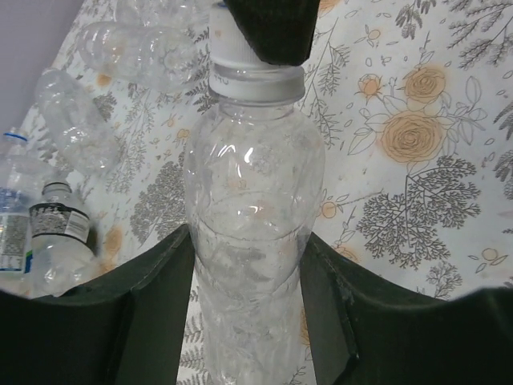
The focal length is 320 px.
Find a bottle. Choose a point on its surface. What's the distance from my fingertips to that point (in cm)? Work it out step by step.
Where the fingertips would meet: at (247, 233), depth ≈ 14.9 cm
Bottle: at (155, 58), depth ≈ 32.8 cm
Forward = object depth - fingertip depth = 32.8 - 14.9 = 17.9 cm
Right of the fingertips ≈ -9.8 cm
Down from the fingertips ≈ -16.2 cm
Distance = √(forward² + right² + down²) = √(17.9² + (-9.8)² + (-16.2)²) = 26.1 cm
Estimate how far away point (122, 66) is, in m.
0.374
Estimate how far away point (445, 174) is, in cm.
20.7
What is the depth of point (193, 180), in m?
0.112
